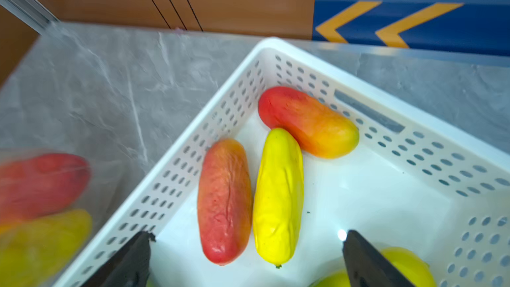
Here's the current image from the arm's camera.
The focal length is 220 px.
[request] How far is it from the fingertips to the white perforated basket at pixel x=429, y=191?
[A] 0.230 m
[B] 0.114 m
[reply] A
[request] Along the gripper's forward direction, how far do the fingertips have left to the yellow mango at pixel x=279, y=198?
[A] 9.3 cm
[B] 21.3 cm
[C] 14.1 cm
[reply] A
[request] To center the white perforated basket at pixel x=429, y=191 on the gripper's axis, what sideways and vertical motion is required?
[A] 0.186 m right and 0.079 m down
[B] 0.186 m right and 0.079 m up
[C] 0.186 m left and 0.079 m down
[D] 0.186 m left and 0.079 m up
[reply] A
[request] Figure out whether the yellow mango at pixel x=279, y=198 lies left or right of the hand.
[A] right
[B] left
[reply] A
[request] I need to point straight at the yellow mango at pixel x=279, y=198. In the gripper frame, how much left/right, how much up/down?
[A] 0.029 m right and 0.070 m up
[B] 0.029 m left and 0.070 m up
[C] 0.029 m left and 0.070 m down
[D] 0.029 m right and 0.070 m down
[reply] D
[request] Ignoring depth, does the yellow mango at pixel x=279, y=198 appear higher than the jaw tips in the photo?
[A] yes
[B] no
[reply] A
